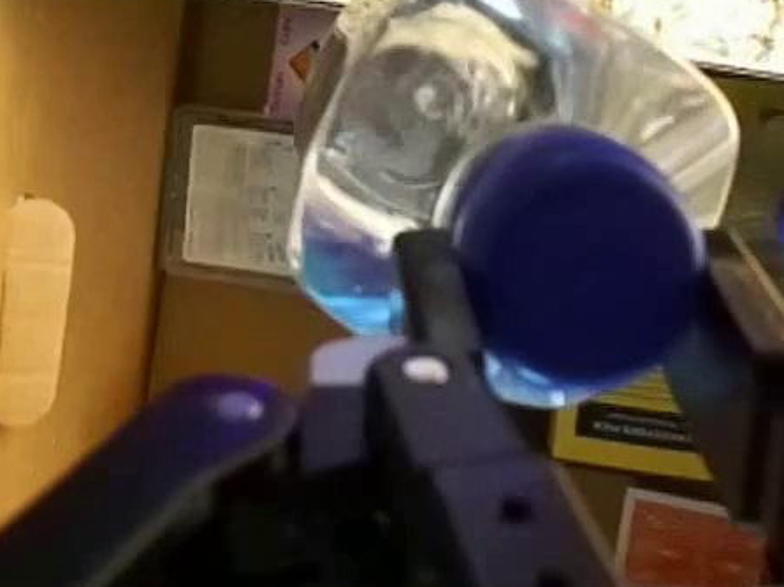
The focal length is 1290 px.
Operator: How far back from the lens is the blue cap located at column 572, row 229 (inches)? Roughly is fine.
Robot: 6 inches
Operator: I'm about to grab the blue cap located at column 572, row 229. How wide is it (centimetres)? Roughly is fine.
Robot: 3 centimetres
